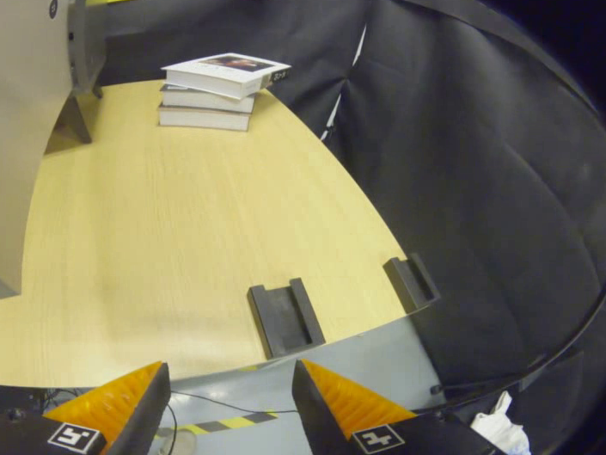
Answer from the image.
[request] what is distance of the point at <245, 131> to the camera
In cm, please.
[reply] 46.8
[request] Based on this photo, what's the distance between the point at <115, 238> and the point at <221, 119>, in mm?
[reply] 303
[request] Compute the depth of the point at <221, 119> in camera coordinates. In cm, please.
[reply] 43.8
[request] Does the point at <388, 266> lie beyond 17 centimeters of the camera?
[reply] Yes
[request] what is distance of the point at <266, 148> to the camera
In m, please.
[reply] 0.447
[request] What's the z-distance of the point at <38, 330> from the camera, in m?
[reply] 0.150
